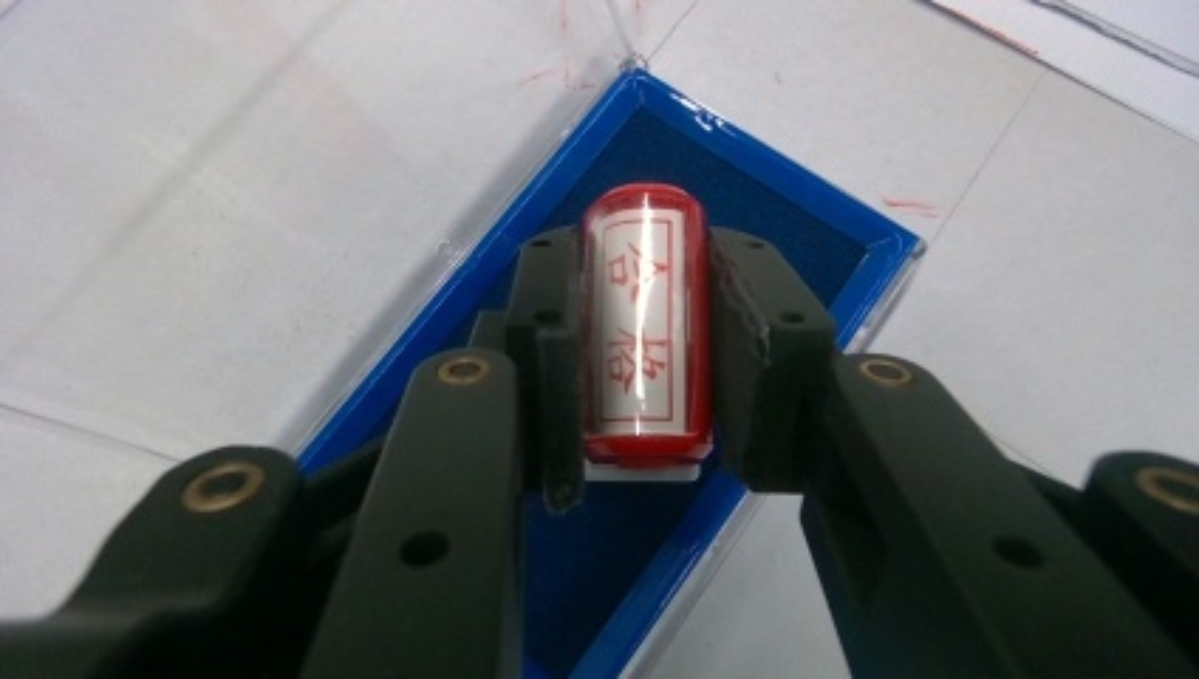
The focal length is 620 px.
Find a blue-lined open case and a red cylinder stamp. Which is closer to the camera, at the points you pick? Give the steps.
Blue-lined open case: pixel (804, 239), depth ≈ 14.4 cm
Red cylinder stamp: pixel (643, 323), depth ≈ 10.2 cm
Comparison: 10.2 < 14.4
Closer: red cylinder stamp
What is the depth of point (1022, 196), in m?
0.158
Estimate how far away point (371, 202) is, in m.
0.170
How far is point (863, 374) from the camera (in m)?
0.079
